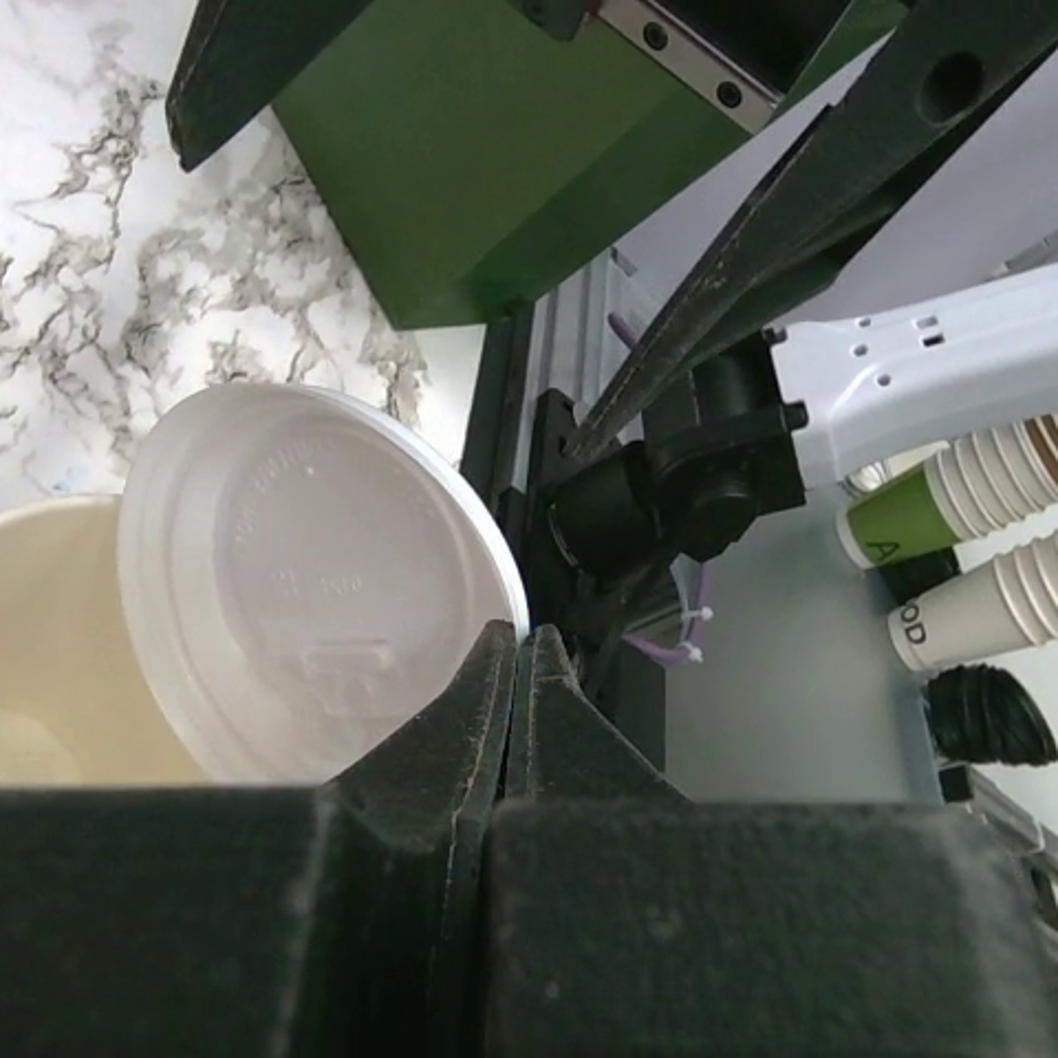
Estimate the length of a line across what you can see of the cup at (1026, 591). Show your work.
Real size: about 8.0 cm
Edge pixels: (1011, 552), (1046, 643)
Size in the image = sqrt((1046 - 1011)^2 + (643 - 552)^2) = 97 px
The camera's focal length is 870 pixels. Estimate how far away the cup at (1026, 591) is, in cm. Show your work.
Depth = focal length * real size / size in the image = 870 * 8.0 / 97 = 71.8 cm
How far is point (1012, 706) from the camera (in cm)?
75.9
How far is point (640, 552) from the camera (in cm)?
43.7
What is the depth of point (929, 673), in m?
0.807
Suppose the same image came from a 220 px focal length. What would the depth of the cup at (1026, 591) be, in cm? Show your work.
Depth = focal length * real size / size in the image = 220 * 8.0 / 97 = 18.1 cm
